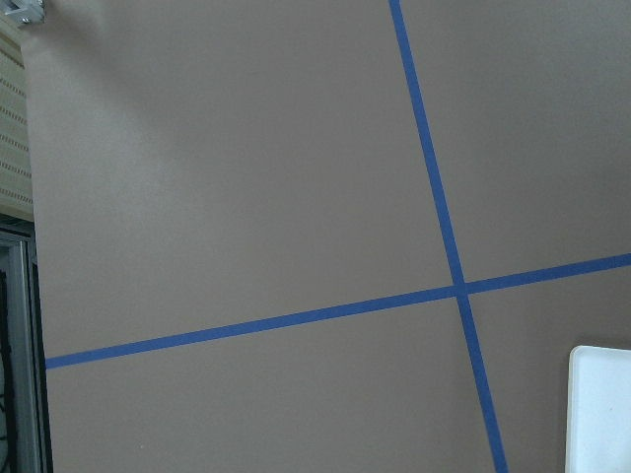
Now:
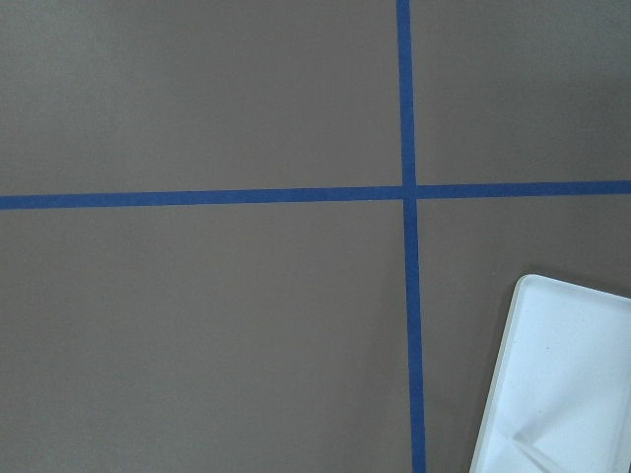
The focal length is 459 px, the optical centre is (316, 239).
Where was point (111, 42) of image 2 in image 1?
[205, 209]
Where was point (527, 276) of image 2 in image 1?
[578, 347]
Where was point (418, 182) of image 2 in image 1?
[466, 280]
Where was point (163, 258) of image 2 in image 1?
[267, 374]
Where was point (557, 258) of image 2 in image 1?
[602, 327]
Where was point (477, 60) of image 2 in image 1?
[496, 172]
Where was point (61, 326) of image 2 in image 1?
[194, 442]
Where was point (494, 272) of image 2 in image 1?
[548, 347]
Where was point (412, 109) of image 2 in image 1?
[449, 221]
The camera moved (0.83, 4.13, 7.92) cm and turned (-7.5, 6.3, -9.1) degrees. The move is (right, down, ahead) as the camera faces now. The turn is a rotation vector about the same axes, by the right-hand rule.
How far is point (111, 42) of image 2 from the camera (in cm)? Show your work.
Same point in image 1: (205, 209)
Lens distortion: small
With the camera's turn undone = (205, 209) rotated by (7.5, -6.3, 9.1) degrees = (159, 124)
Parallax in y = 124 - 42 = 82 px
Pixels from centre = 124 - 239 = -115 px
Depth = (focal length · move down - pixels from centre · move ahead) / parallax = (459 · 4.13 - (-115) · 7.92) / 82 = (1895.67 - (-910.8)) / 82 = 2806.47 / 82 = 34.2 cm
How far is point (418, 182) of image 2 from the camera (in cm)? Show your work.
Same point in image 1: (466, 280)
Lens distortion: small
With the camera's turn undone = (466, 280) rotated by (7.5, -6.3, 9.1) degrees = (408, 238)
Parallax in y = 238 - 182 = 56 px
Pixels from centre = 238 - 239 = -1 px
Depth = (focal length · move down - pixels from centre · move ahead) / parallax = (459 · 4.13 - (-1) · 7.92) / 56 = (1895.67 - (-7.92)) / 56 = 1903.59 / 56 = 34.0 cm
